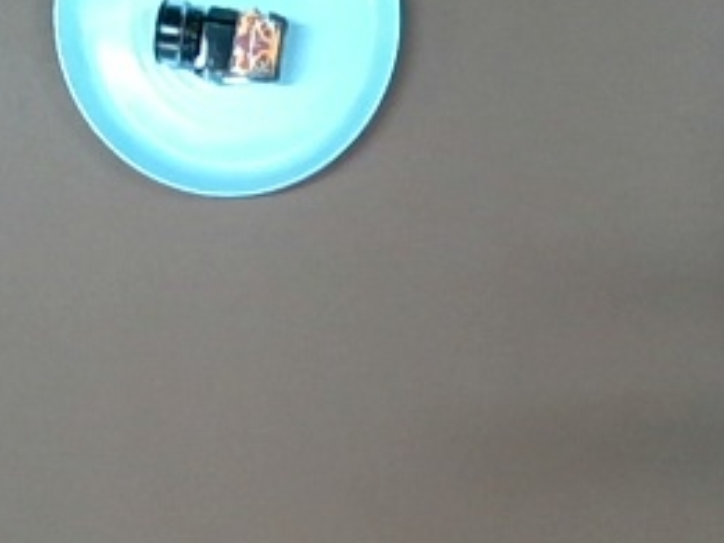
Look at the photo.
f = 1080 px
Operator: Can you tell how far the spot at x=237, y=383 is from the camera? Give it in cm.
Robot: Around 62.2 centimetres.
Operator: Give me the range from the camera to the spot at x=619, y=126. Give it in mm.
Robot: I'd estimate 600 millimetres.
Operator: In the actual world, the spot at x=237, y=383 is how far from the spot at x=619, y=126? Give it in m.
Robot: Best guess: 0.260 metres.
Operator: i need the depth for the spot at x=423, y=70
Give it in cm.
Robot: The spot at x=423, y=70 sits about 60.0 centimetres away.
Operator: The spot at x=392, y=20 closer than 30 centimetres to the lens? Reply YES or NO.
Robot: NO.
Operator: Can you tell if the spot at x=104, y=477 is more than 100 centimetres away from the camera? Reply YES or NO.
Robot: NO.
